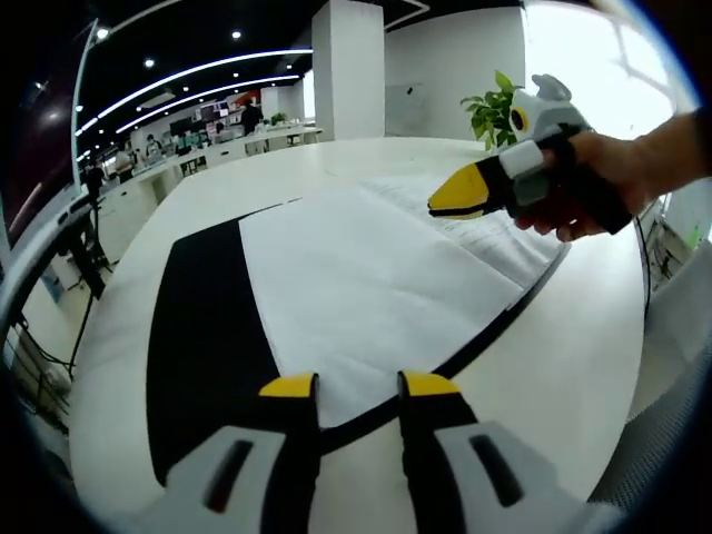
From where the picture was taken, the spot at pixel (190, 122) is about 3.402 metres away.
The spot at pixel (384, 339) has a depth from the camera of 0.142 metres.
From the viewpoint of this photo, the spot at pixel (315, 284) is 0.187 metres away.
